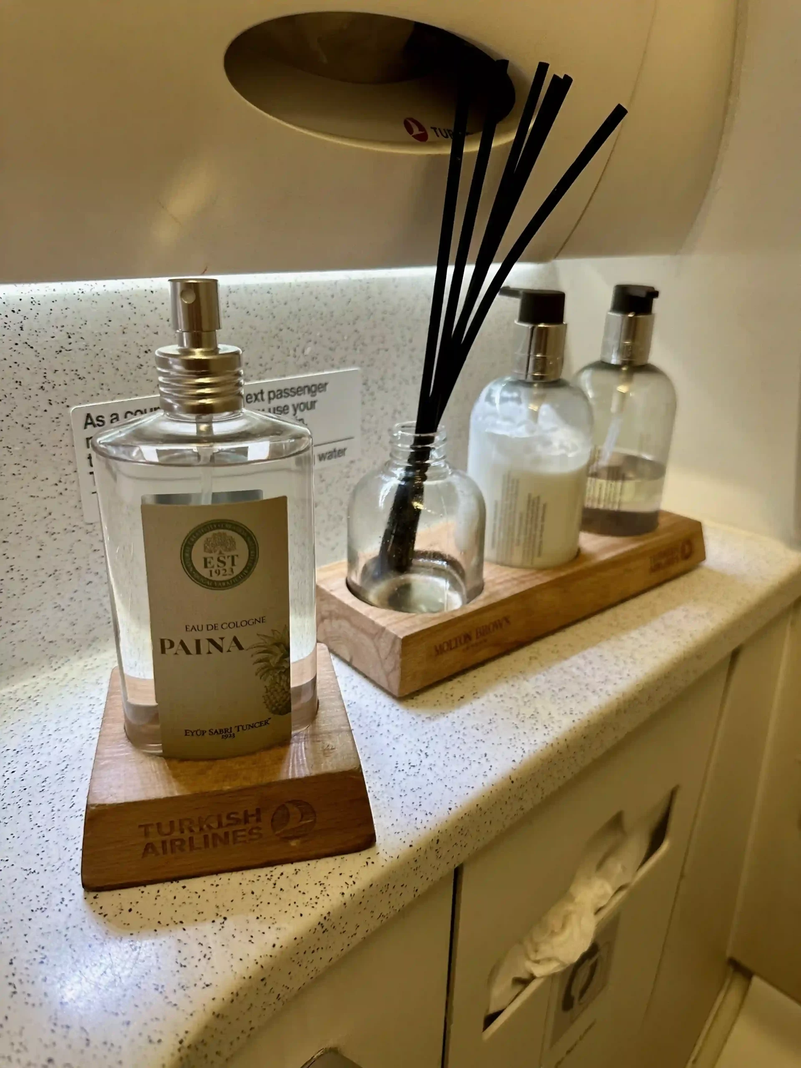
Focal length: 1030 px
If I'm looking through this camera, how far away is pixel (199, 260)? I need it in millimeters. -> That's 419 mm.
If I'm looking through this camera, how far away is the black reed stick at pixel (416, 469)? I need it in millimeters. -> That's 467 mm.
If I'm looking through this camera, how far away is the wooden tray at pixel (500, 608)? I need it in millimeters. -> That's 474 mm.
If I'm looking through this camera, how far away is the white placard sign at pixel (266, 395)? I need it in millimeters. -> That's 497 mm.
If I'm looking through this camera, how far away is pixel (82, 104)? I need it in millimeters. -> That's 355 mm.
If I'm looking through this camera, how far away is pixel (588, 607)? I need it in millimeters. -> That's 518 mm.
